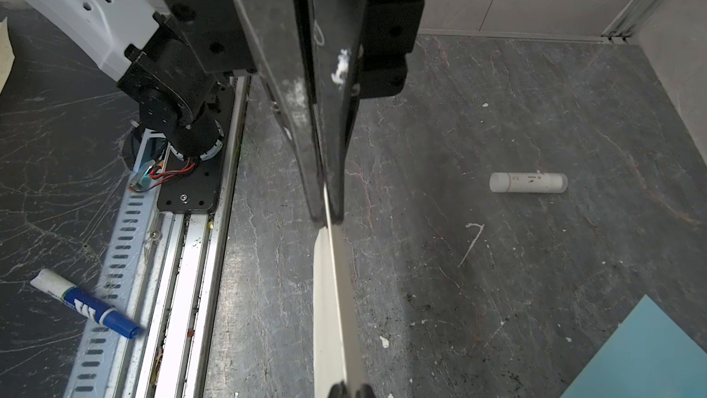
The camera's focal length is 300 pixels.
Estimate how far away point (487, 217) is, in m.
0.409
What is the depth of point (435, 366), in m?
0.335
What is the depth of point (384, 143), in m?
0.447
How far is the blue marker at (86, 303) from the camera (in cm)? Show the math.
Real size ≈ 12.7 cm
Edge pixels: (37, 275), (137, 333)
Size in the image = √((137 - 37)² + (333 - 275)²) = 116 px
Depth = focal length · real size / size in the image = 300 · 12.7 / 116 = 32.8 cm
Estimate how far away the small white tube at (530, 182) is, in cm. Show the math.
Real size ≈ 10.5 cm
Edge pixels: (489, 182), (567, 183)
Size in the image = √((567 - 489)² + (183 - 182)²) = 78 px
Depth = focal length · real size / size in the image = 300 · 10.5 / 78 = 40.4 cm
